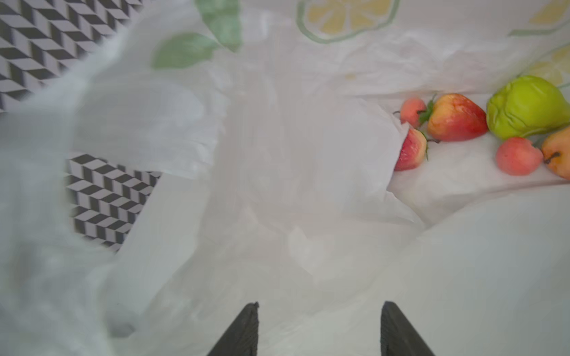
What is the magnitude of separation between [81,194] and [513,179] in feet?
2.569

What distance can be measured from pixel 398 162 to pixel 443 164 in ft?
0.183

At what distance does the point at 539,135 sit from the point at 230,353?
0.360 meters

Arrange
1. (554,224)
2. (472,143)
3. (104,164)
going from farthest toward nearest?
(104,164) → (472,143) → (554,224)

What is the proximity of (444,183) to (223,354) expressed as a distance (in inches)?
11.91

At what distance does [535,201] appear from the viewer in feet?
0.714

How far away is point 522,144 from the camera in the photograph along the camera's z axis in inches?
9.09

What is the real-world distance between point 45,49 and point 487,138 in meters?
0.774

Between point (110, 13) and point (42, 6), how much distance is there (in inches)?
3.96

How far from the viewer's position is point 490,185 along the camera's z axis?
24.6 cm

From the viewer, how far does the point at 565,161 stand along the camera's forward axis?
0.687ft

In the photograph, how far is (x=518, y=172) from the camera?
0.234 meters

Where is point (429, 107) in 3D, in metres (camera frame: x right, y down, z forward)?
(0.202, -0.092, 0.302)

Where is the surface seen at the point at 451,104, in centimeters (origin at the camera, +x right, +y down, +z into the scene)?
(21.8, -9.0, 28.0)

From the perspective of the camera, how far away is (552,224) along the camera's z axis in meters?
0.205

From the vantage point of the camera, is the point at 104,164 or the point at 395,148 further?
the point at 104,164

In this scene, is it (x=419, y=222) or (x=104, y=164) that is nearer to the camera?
(x=419, y=222)

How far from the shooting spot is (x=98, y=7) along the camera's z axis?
508mm

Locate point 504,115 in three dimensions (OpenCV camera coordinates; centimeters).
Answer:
(25.7, -6.9, 24.7)

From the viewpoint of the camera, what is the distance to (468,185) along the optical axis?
257 mm

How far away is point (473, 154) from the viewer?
0.269 metres

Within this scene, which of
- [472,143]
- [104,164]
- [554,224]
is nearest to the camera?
[554,224]
